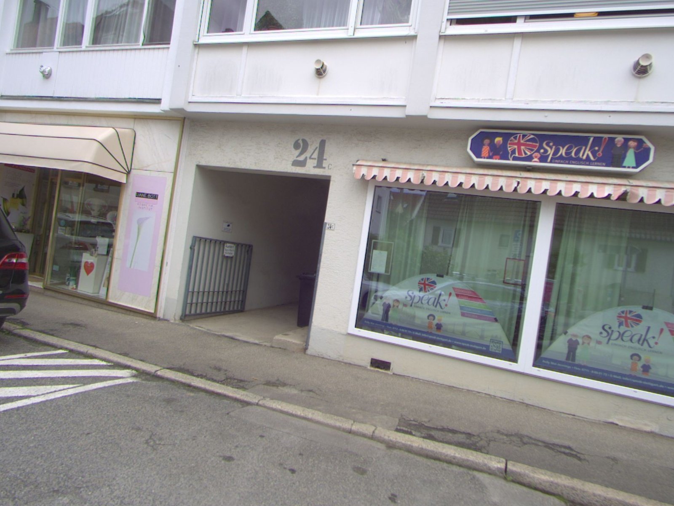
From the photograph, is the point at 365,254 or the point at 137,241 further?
the point at 137,241

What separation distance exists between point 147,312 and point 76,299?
1.79 metres

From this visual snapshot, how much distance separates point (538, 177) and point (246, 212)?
5.69 meters

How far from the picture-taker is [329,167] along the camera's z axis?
6.24 meters

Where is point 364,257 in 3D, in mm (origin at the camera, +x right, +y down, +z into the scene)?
(397, 68, 5952)

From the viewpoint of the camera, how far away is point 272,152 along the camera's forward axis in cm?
665

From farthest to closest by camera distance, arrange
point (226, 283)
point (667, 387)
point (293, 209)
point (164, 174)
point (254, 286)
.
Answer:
point (293, 209)
point (254, 286)
point (226, 283)
point (164, 174)
point (667, 387)

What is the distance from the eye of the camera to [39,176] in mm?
9773

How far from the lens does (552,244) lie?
4953 mm

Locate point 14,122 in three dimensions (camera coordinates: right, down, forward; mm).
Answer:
(-6619, -2586, 8998)

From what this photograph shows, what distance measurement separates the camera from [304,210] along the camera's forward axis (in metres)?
11.0

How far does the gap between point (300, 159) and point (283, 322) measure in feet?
11.3

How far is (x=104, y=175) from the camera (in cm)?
721

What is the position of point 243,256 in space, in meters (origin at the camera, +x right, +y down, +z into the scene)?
(-1.93, 0.06, 8.79)

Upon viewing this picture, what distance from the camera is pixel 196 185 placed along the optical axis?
7.27 meters

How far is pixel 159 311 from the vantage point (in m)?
7.26

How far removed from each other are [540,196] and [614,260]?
1.16 meters

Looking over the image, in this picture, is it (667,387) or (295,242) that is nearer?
(667,387)

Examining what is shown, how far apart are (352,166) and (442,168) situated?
135cm

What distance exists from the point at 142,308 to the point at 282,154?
11.7ft

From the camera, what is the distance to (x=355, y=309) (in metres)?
5.94

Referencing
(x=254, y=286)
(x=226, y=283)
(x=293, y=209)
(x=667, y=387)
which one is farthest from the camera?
(x=293, y=209)
